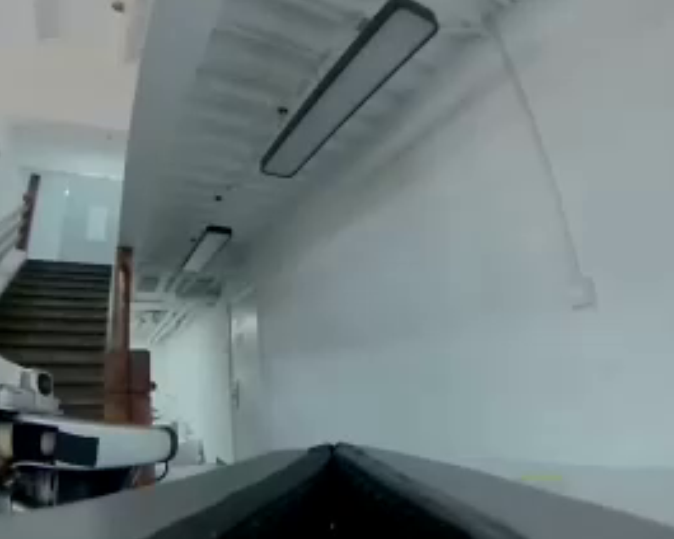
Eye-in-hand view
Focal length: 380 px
Q: Find the distance between the spot at pixel 479,176 and the camera. Measure in metres.
A: 1.59 m
Q: Please tell me whether the spot at pixel 499,75 or the spot at pixel 339,230 is farther from the camera.
A: The spot at pixel 339,230
Q: So which is further, the spot at pixel 258,181 or the spot at pixel 273,400?
A: The spot at pixel 273,400
Q: does the camera sit more than 5 m from the spot at pixel 347,194
True or false?
A: False
Q: What's the depth of the spot at pixel 69,311 in this frame, in metres?
A: 3.59 m
